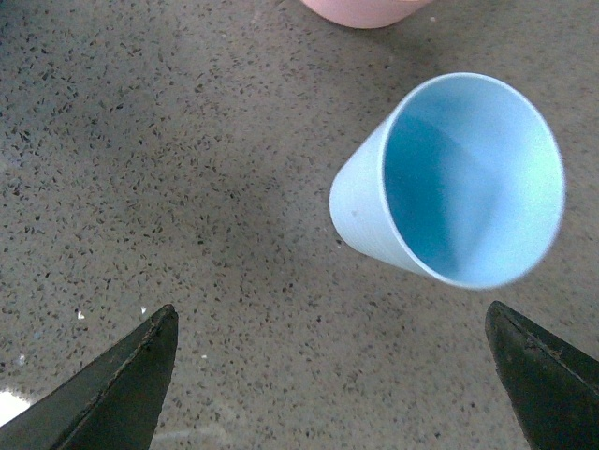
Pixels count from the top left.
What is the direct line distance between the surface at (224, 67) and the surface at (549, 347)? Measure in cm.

18.4 centimeters.

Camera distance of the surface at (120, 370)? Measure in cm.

7.2 centimeters.

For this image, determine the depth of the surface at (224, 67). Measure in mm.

194 millimeters.

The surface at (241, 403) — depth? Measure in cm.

18.3 centimeters.

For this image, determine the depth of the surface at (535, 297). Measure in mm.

237 millimeters.

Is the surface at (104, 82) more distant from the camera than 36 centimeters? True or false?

False.

